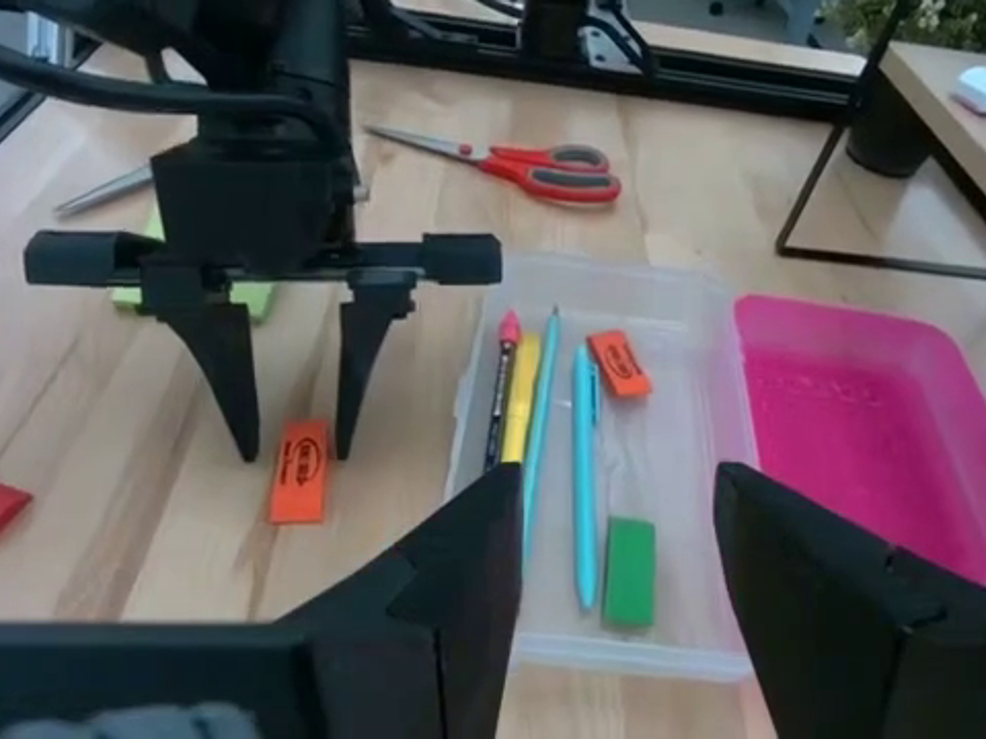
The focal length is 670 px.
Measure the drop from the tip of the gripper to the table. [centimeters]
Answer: To bring its tips level with the table, the hand must descend 17.5 cm.
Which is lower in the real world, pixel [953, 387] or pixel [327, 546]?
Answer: Of pixel [953, 387] and pixel [327, 546], pixel [327, 546] is lower.
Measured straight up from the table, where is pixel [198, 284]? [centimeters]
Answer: Relative to the table, the height of pixel [198, 284] is 8.0 cm.
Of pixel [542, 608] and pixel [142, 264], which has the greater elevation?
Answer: The one that's higher is pixel [142, 264].
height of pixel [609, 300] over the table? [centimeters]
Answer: Relative to the table, the height of pixel [609, 300] is 1.5 cm.
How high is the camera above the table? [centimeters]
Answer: The camera is 26.6 cm above the table.
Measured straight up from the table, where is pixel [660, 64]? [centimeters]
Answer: Pixel [660, 64] is 1.7 cm above the table.
